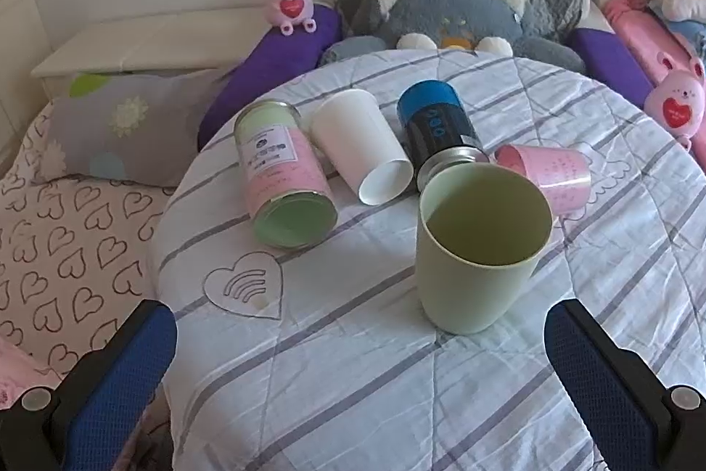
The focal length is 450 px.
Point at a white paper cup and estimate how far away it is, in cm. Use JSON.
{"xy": [363, 145], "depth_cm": 36.5}
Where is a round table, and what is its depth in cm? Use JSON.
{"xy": [368, 386], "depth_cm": 26.3}
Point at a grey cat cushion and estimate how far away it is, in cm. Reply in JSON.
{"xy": [457, 9], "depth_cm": 96.6}
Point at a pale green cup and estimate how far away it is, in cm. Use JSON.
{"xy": [480, 246], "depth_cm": 29.1}
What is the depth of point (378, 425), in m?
0.243
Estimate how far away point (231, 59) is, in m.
1.151
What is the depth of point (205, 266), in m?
0.338
